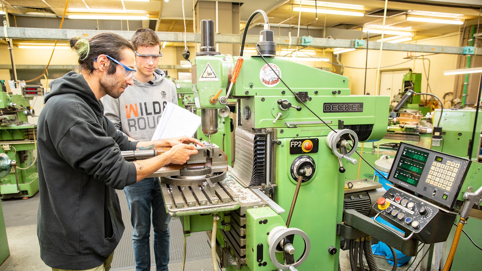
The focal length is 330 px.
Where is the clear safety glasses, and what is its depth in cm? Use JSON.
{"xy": [124, 71], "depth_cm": 112.6}
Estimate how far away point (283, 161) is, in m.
1.233
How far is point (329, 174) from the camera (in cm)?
130.2
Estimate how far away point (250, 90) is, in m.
1.206
